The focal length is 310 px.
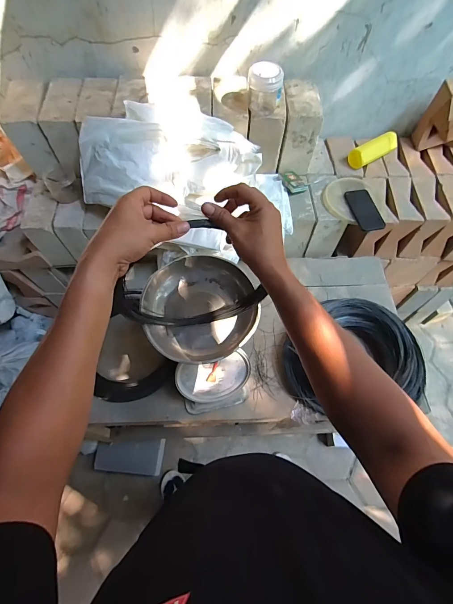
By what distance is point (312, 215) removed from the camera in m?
0.952

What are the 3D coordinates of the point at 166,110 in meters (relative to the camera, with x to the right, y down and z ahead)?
(-0.169, -0.539, 0.864)

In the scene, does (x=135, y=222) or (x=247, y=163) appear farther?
(x=247, y=163)

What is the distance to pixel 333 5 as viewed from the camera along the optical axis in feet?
2.798

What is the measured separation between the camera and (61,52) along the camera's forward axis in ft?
2.984

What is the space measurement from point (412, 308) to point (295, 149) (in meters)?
0.953

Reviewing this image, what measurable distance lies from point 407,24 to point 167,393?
4.164 ft

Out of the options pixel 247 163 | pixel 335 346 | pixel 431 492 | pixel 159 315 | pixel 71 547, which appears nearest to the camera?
pixel 431 492

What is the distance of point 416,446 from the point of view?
0.996 feet

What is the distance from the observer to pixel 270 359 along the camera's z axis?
88.8cm

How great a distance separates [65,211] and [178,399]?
68.6cm

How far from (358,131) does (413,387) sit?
36.53 inches

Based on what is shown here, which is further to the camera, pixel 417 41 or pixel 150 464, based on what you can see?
pixel 150 464

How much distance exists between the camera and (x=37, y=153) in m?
0.949

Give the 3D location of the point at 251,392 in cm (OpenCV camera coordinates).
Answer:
(6.8, 24.9, 84.1)

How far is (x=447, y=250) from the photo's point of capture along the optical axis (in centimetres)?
111.2

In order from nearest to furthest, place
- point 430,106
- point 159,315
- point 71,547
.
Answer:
point 159,315
point 430,106
point 71,547

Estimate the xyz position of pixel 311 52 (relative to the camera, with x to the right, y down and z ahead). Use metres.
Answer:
(0.260, -0.764, 0.941)

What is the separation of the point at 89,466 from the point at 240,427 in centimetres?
72.8

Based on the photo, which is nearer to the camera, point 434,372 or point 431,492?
point 431,492

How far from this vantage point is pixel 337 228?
98.2cm

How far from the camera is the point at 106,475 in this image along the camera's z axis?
1360 mm

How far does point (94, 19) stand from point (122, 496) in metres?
1.697
